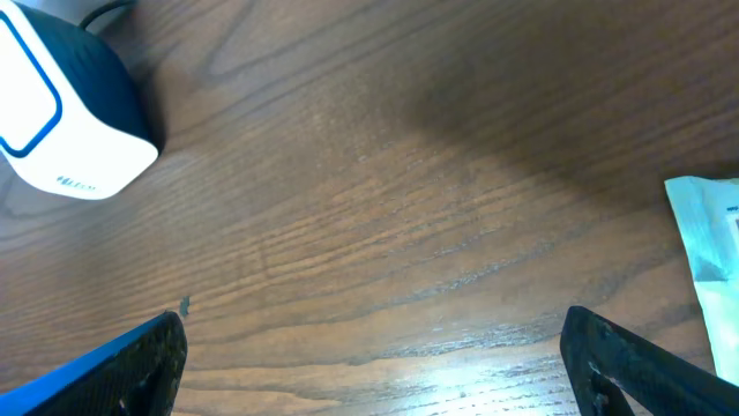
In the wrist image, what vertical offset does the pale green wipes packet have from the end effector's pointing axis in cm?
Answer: up: 1.2
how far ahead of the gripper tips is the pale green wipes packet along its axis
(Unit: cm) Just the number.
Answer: 6.4
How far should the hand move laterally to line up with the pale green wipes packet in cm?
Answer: right: 13.4
